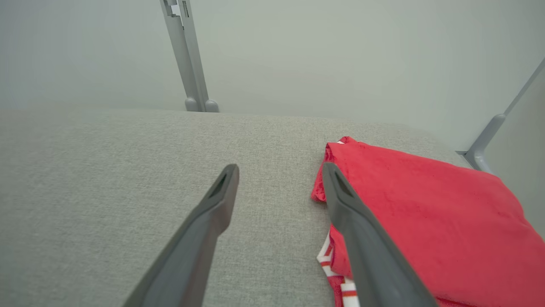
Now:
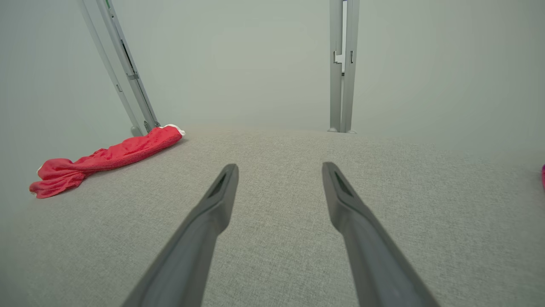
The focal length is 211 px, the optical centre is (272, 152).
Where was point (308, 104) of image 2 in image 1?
[154, 68]
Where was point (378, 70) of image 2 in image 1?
[220, 27]
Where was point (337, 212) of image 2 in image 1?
on the gripper
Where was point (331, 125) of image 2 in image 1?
[187, 94]
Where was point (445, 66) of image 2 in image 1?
[285, 26]
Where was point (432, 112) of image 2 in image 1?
[281, 78]
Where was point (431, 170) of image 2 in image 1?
[211, 161]
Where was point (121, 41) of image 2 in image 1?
out of view
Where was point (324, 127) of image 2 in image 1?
[180, 97]
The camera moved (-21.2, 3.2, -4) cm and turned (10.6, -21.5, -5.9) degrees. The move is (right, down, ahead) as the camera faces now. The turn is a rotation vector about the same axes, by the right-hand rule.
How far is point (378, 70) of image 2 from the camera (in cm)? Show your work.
Match in image 1: (220, 27)
Lens distortion: small
Corrected for the turn = (220, 27) rotated by (-10.6, 21.5, 5.9) degrees = (311, 76)
Disparity in x = 311 - 378 = -67 px
Pixels from centre = 311 - 272 = 39 px
Depth = (focal length * move right - pixels from centre * move ahead) / disparity = (211 * (-21.2) - 39 * (-4)) / (-67) = (-4473.2 - (-156)) / (-67) = -4317.2 / (-67) = 64.4 cm
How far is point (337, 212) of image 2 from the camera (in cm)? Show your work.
Match in image 1: it moves with the camera, so can't triangulate
Estimated depth ≈ 8.4 cm
